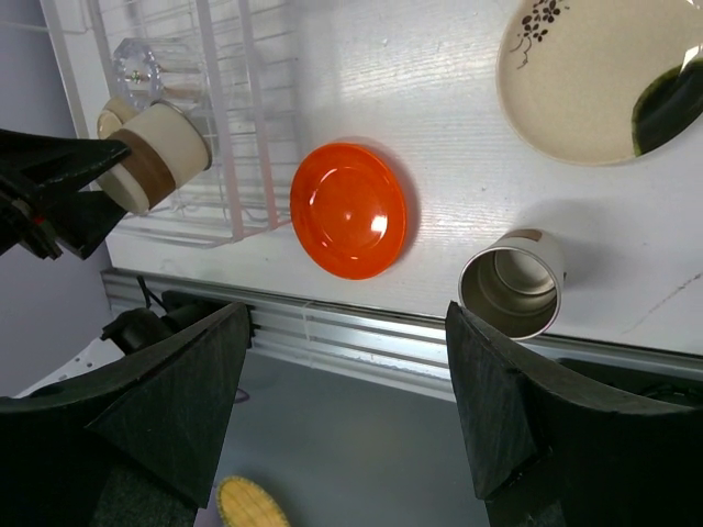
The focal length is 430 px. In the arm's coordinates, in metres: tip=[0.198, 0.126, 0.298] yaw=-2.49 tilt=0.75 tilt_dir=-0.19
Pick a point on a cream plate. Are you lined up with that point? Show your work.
Cream plate: pixel (601, 76)
Where the gripper would land if it went straight down: (531, 189)
Error right in the image ≈ 0.041 m
Error up in the image ≈ 0.090 m
Image right, in the arm's axes = (cos(yaw), sin(yaw)) = (cos(-2.49), sin(-2.49)) = (-0.795, -0.606)
Image up, in the arm's axes = (-sin(yaw), cos(yaw)) = (0.606, -0.795)
Move = error right × image right + error up × image up = 0.041 × (-0.795, -0.606) + 0.090 × (0.606, -0.795) = (0.022, -0.096) m
Target = tip + move = (0.198, 0.126) + (0.022, -0.096) = (0.220, 0.030) m
Length of the move = √(0.022² + (-0.096)²) = 0.098 m
Lined up (within 0.02 m)? 0.098 ≥ 0.02, so no
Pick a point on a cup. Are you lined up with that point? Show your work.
Cup: pixel (511, 284)
Where the gripper would land if it went straight down: (531, 189)
Error right in the image ≈ -0.006 m
Error up in the image ≈ -0.090 m
Image right, in the arm's axes = (cos(yaw), sin(yaw)) = (cos(-2.49), sin(-2.49)) = (-0.795, -0.606)
Image up, in the arm's axes = (-sin(yaw), cos(yaw)) = (0.606, -0.795)
Move = error right × image right + error up × image up = -0.006 × (-0.795, -0.606) + (-0.090) × (0.606, -0.795) = (-0.050, 0.075) m
Target = tip + move = (0.198, 0.126) + (-0.050, 0.075) = (0.148, 0.201) m
Length of the move = √((-0.050)² + 0.075²) = 0.090 m
Lined up (within 0.02 m)? 0.090 ≥ 0.02, so no
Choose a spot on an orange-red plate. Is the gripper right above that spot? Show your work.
Orange-red plate: pixel (347, 203)
Where the gripper would land if it went straight down: (531, 189)
Error right in the image ≈ -0.189 m
Error up in the image ≈ -0.032 m
Image right, in the arm's axes = (cos(yaw), sin(yaw)) = (cos(-2.49), sin(-2.49)) = (-0.795, -0.606)
Image up, in the arm's axes = (-sin(yaw), cos(yaw)) = (0.606, -0.795)
Move = error right × image right + error up × image up = -0.189 × (-0.795, -0.606) + (-0.032) × (0.606, -0.795) = (0.131, 0.140) m
Target = tip + move = (0.198, 0.126) + (0.131, 0.140) = (0.329, 0.266) m
Length of the move = √(0.131² + 0.140²) = 0.192 m
Lined up (within 0.02 m)? 0.192 ≥ 0.02, so no
